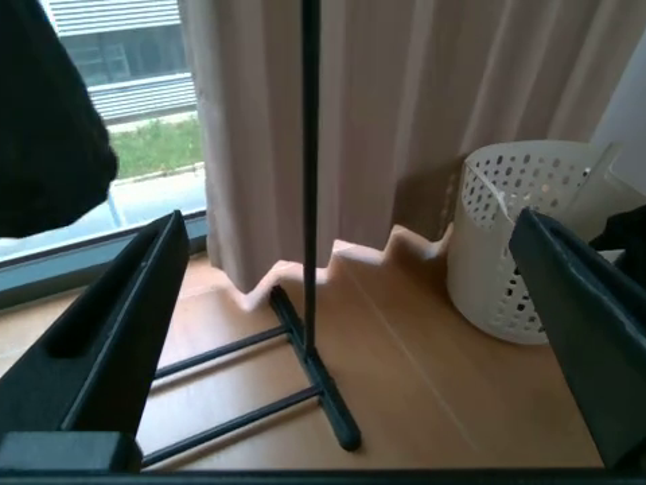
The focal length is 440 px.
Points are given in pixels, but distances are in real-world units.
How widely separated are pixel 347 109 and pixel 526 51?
419 mm

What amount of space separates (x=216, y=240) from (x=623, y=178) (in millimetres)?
939

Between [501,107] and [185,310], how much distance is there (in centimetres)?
90.2

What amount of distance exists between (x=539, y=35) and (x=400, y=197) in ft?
1.571

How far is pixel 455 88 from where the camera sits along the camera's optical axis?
971 millimetres

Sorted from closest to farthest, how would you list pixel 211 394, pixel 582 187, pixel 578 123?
pixel 211 394, pixel 582 187, pixel 578 123

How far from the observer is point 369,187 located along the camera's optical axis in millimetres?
1073

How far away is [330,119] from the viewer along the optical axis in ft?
3.110

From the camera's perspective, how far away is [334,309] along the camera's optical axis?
1.085 meters

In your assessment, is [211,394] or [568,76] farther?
[568,76]

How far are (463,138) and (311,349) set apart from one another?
59.5 cm

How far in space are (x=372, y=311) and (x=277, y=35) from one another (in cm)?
64.9

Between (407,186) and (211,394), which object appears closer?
(211,394)

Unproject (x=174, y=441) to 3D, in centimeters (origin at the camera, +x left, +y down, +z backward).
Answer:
(28.2, 37.7, -82.8)

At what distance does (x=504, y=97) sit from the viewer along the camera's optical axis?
103.3 centimetres

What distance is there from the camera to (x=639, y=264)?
772mm

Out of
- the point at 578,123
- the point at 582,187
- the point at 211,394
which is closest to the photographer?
the point at 211,394

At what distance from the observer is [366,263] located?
121.4 centimetres

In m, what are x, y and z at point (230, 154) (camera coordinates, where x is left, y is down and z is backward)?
(0.175, -0.167, -0.834)

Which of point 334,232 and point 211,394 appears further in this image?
point 334,232

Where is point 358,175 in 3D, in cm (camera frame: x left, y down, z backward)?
(-8.6, -16.1, -106.2)

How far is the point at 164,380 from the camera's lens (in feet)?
3.029

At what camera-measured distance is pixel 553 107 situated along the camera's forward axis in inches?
46.47
